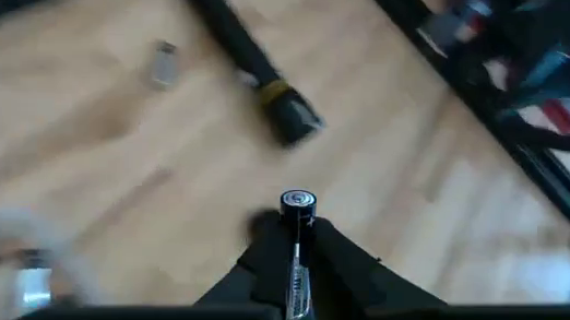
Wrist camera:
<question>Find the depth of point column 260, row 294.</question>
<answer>6.0 cm</answer>
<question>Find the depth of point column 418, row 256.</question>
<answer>43.7 cm</answer>
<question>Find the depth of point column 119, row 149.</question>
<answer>30.5 cm</answer>
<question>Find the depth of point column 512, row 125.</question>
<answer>60.5 cm</answer>
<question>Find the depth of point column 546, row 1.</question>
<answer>26.7 cm</answer>
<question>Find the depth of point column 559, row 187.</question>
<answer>62.3 cm</answer>
